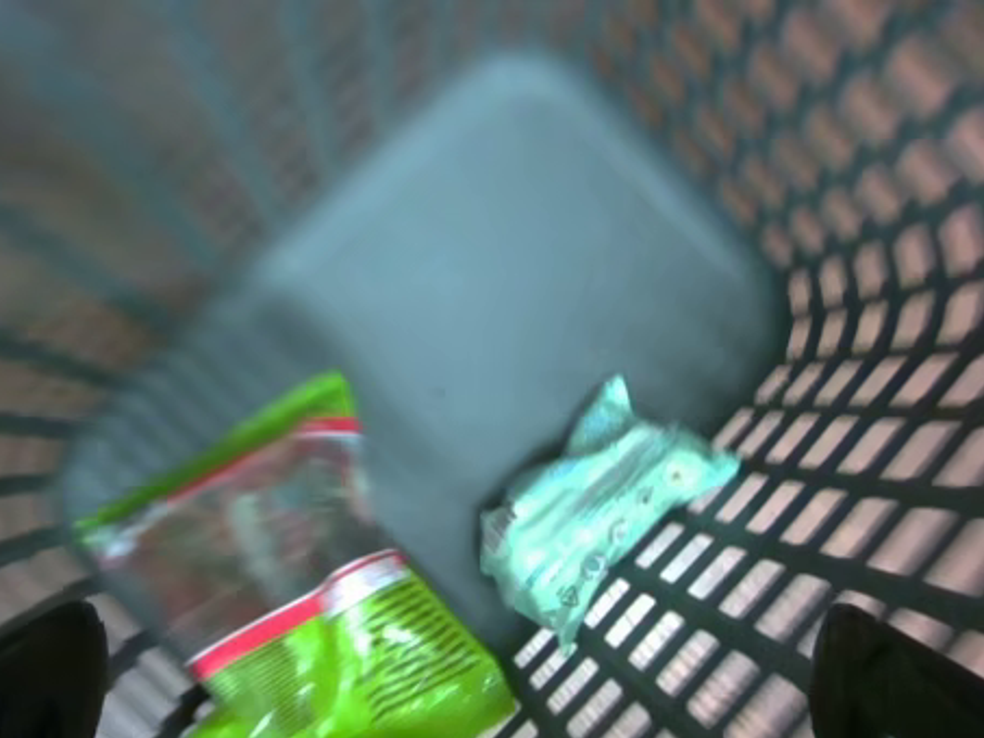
Operator: Where is the green packet at [355, 684] left-right relative to the gripper fingers, and how far? Answer in millimeters.
Robot: left by 38 millimeters
Operator: After going 70 millimeters forward, am I still short of the green packet at [355, 684]? Return a boolean.
Robot: true
